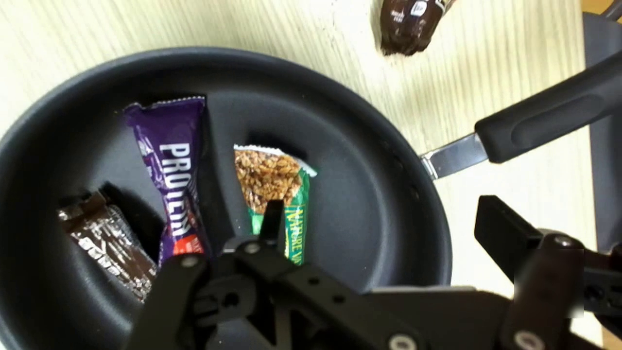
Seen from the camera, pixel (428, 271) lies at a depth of 24 cm.
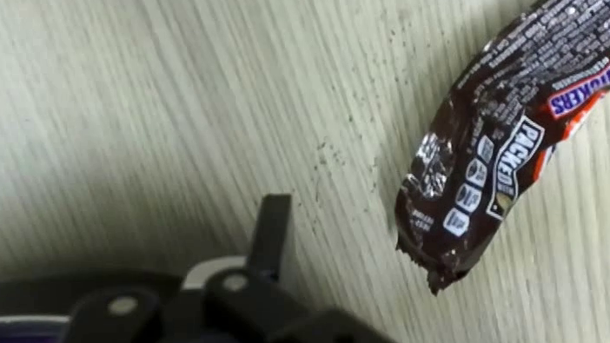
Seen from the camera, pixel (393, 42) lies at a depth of 21 cm.
